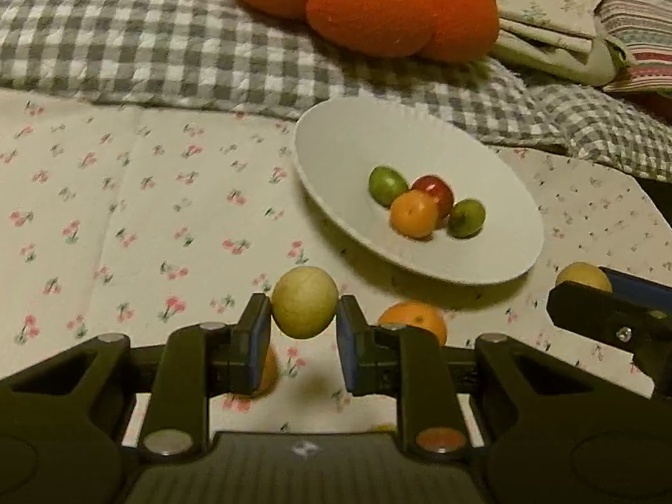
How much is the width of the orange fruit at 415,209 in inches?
Around 1.4 in.

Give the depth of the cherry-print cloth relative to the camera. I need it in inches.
Around 10.7 in.

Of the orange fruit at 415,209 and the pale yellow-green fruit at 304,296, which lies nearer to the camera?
The pale yellow-green fruit.

